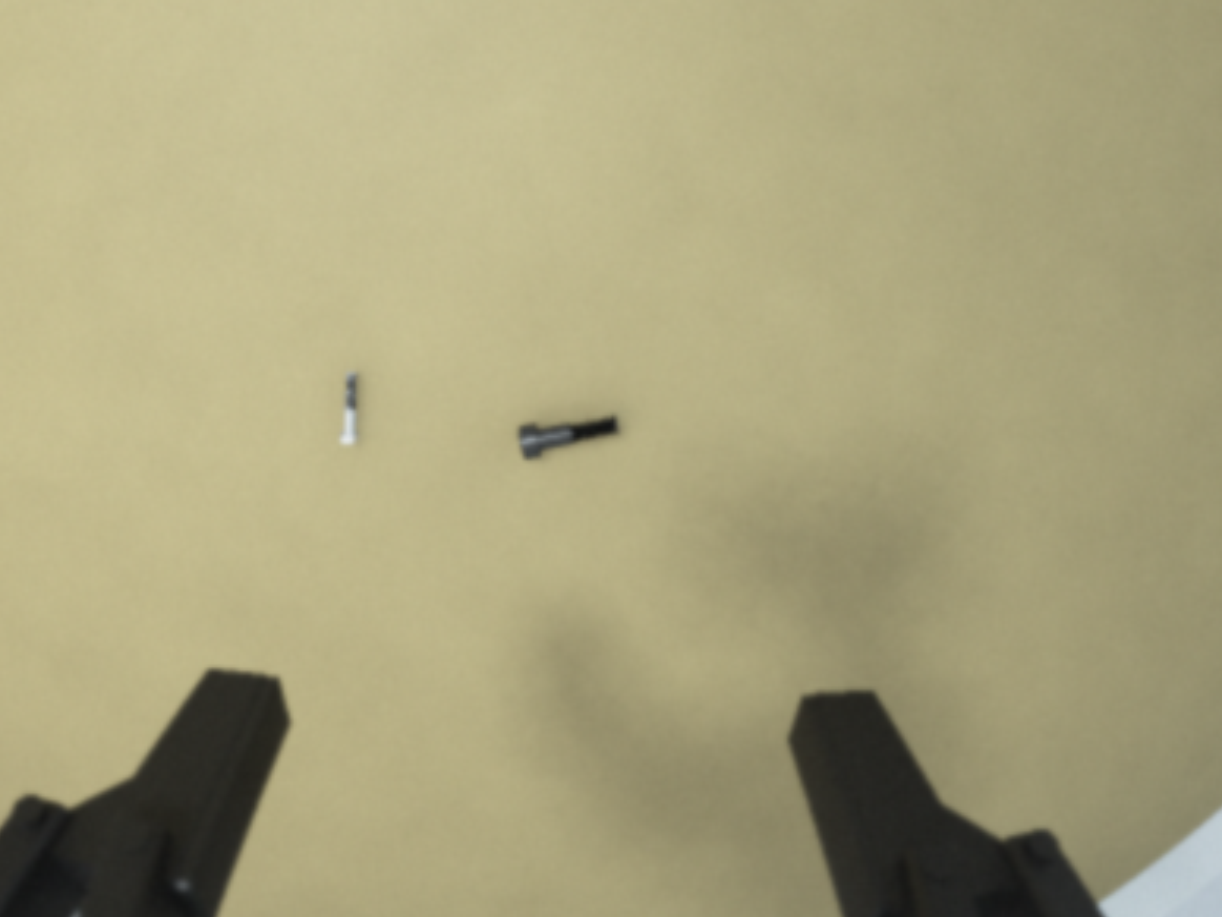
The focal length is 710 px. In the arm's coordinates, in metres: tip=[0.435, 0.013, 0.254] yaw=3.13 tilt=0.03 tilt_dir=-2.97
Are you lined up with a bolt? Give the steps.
Bolt: pixel (562, 436)
Going straight down, the gripper lands at: (536, 369)
Error right in the picture ≈ 0.009 m
Error up in the picture ≈ -0.021 m
Picture right, in the arm's axes = (cos(yaw), sin(yaw)) = (cos(3.13), sin(3.13)) = (-1.000, 0.012)
Picture up, in the arm's axes = (-sin(yaw), cos(yaw)) = (-0.012, -1.000)
Move = error right · picture right + error up · picture up = 0.009 · (-1.000, 0.012) + (-0.021) · (-0.012, -1.000) = (-0.009, 0.021) m
Target = tip + move = (0.435, 0.013) + (-0.009, 0.021) = (0.426, 0.034) m
Distance to move = √((-0.009)² + 0.021²) = 0.023 m
Lined up (within 0.02 m)? 0.023 ≥ 0.02, so no
